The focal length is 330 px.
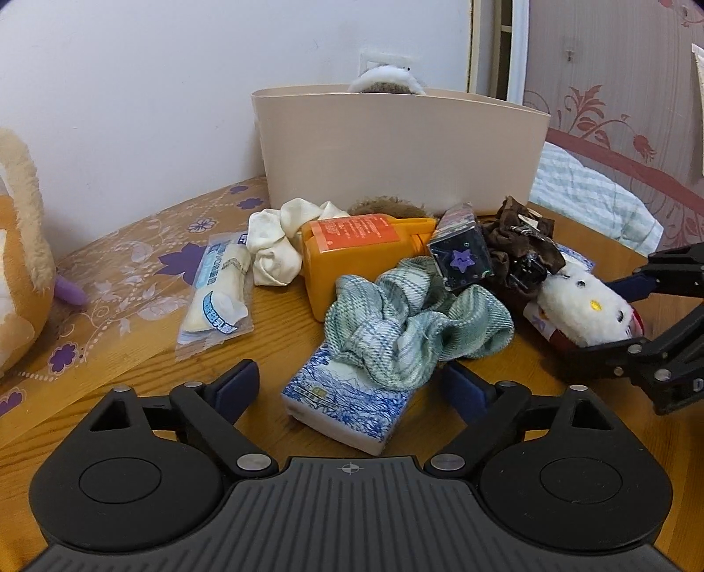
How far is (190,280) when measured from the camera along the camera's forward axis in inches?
8.88

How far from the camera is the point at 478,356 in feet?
0.517

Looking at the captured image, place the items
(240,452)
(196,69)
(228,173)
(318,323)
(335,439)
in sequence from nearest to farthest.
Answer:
(240,452) → (335,439) → (318,323) → (196,69) → (228,173)

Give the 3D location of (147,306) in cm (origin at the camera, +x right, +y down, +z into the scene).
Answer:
(-14.4, 1.2, 20.1)

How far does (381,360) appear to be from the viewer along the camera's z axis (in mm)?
129

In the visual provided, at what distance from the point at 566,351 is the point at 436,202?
0.176 meters

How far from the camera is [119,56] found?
0.212 metres

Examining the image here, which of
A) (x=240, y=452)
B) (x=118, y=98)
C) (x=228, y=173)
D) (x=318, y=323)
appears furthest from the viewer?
(x=228, y=173)

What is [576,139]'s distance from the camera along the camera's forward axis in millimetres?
572

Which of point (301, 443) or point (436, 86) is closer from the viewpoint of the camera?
point (301, 443)

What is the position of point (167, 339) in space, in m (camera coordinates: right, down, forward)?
(-0.111, 0.031, 0.177)

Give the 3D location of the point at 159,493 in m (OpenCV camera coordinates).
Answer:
(-0.036, 0.039, 0.045)

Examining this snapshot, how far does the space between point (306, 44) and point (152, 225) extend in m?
0.317

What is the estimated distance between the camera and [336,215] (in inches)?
7.62

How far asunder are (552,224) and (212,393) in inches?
10.16

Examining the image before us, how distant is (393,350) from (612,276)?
0.832ft

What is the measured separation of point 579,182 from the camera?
40.3 centimetres

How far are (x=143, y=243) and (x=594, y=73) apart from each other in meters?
0.880

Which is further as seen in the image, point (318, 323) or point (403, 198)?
point (403, 198)

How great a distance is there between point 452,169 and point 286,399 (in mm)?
227

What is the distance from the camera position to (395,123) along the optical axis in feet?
0.721

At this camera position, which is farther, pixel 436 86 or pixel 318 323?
pixel 436 86

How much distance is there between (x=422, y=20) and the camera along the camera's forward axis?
47.2cm
